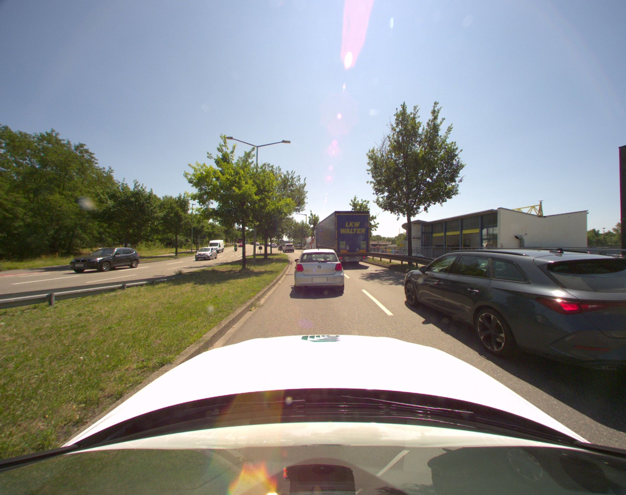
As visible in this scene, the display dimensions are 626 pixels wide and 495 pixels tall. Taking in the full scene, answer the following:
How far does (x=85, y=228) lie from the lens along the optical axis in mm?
26363

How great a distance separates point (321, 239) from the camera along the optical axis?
1032 inches

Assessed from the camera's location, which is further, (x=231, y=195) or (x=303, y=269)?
(x=231, y=195)

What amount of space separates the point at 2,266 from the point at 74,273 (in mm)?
6643

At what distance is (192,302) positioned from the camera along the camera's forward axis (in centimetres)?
603

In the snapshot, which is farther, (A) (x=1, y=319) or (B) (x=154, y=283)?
(B) (x=154, y=283)

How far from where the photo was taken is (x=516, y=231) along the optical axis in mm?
24810

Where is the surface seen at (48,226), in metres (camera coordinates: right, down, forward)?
(-28.32, -2.01, 24.70)

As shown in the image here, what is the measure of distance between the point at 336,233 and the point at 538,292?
47.0ft

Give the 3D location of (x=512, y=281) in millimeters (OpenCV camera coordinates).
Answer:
(2598, 467, 3126)

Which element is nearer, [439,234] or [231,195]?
[231,195]

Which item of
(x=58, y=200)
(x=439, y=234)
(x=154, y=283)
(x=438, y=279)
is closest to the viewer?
(x=438, y=279)

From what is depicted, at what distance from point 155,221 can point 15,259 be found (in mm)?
13482

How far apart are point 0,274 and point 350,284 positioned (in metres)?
24.7

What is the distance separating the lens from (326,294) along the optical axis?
298 inches

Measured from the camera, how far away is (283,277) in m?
12.0

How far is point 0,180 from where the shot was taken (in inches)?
857

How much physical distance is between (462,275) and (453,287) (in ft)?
0.85

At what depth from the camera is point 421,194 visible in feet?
43.1

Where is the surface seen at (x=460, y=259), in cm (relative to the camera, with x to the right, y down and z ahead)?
(261, 25, 427)

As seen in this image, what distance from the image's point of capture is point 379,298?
22.5 ft

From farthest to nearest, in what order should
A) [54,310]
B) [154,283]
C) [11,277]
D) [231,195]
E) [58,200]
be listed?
[58,200] > [11,277] > [231,195] > [154,283] > [54,310]

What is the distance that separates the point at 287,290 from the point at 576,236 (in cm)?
3455
